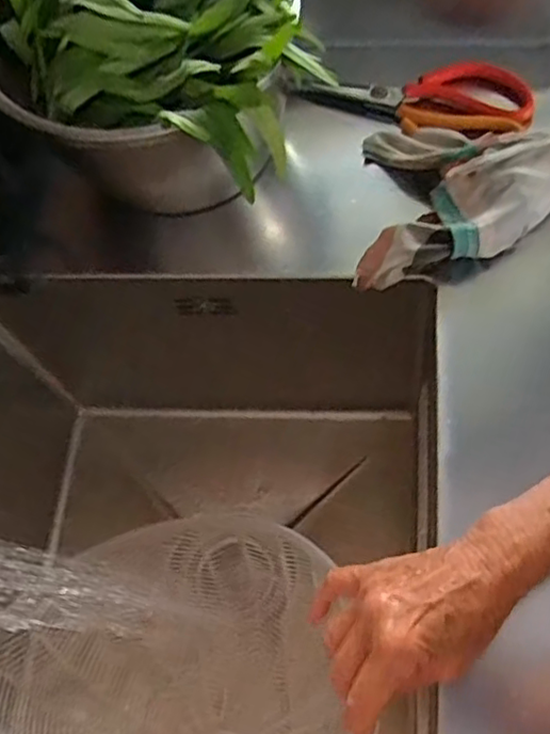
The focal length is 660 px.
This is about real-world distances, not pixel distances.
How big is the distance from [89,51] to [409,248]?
0.230m

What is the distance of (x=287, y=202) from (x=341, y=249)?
60mm

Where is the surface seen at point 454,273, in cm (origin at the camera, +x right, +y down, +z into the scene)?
(13.6, -6.5, 48.8)

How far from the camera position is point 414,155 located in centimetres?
51.9

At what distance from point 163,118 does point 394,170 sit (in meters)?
0.186

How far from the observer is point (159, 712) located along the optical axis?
47.1cm

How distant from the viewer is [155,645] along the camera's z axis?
1.646 ft

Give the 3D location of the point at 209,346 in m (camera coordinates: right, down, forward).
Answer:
(-0.051, -0.012, 0.614)

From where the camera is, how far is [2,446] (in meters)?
0.725

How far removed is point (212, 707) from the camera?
18.11 inches

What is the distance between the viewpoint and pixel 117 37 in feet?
1.528

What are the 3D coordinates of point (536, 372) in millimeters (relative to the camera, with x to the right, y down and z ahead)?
(237, 7, 569)

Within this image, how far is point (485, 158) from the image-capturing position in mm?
485

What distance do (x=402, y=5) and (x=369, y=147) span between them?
0.441 feet

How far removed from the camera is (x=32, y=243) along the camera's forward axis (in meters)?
0.592

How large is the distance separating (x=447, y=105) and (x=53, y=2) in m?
0.282

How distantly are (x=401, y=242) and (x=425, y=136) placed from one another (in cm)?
10.7

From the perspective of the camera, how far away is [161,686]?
485 mm
